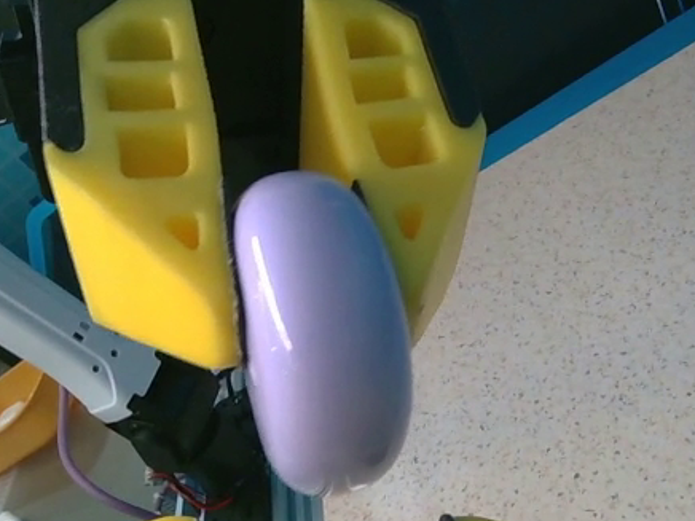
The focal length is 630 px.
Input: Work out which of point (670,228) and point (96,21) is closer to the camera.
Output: Point (96,21)
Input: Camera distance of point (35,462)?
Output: 82.0 centimetres
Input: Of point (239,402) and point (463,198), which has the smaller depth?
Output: Point (463,198)
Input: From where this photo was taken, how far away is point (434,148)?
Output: 10.3 centimetres
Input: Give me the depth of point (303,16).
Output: 11.8 centimetres
